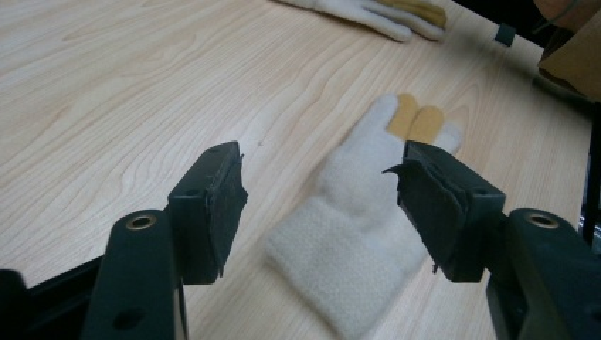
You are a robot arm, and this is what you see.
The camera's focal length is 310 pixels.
camera to the spot at (206, 298) distance pls
I need it in cm. About 16.8 centimetres.
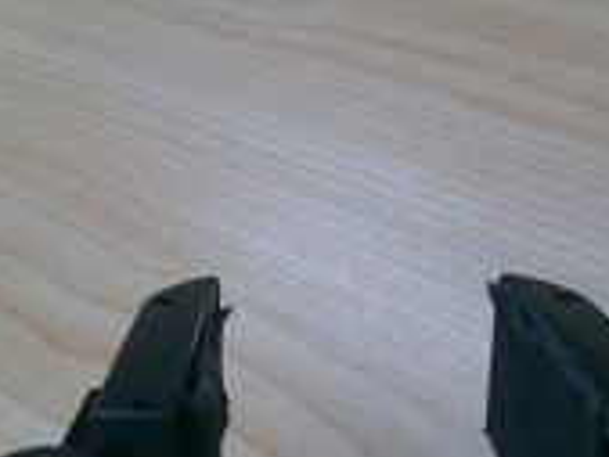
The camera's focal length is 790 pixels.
camera to the spot at (106, 354) distance pls
I need it in cm. About 18.2 centimetres.
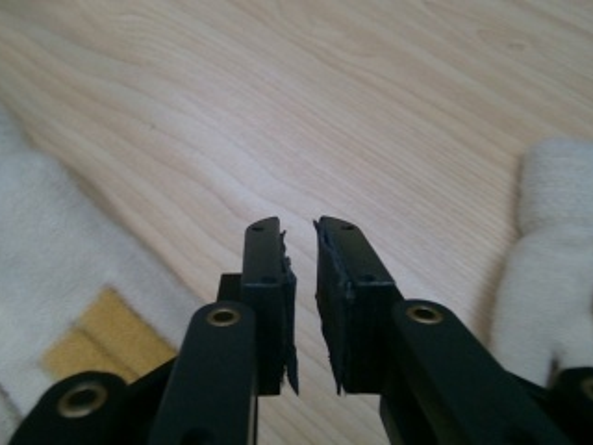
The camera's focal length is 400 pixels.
camera to the spot at (30, 32) distance pls
I need it in cm. About 23.2 centimetres.
